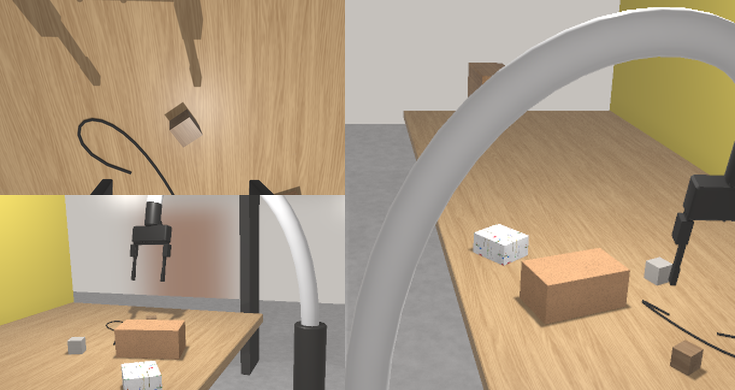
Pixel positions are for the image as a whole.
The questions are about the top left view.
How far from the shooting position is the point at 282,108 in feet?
0.942

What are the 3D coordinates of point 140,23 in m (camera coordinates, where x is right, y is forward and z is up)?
(-0.043, 0.250, 0.099)

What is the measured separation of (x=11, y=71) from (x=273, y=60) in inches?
14.53

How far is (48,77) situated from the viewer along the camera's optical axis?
0.877 feet

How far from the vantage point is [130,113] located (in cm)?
28.4

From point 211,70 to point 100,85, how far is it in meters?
0.160

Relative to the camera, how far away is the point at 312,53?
0.871 feet

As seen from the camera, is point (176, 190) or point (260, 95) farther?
point (176, 190)

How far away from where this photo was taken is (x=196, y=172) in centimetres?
31.4

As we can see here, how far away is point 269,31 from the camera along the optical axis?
0.841 ft

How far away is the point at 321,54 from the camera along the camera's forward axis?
266 millimetres

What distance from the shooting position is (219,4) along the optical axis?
9.67 inches

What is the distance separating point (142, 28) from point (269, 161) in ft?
0.952

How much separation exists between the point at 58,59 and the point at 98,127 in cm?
11.2

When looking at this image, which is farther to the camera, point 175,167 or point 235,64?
point 175,167

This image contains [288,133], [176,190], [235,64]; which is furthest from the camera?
[176,190]

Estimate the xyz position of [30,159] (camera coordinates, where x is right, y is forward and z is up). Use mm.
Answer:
(-224, 301, -99)
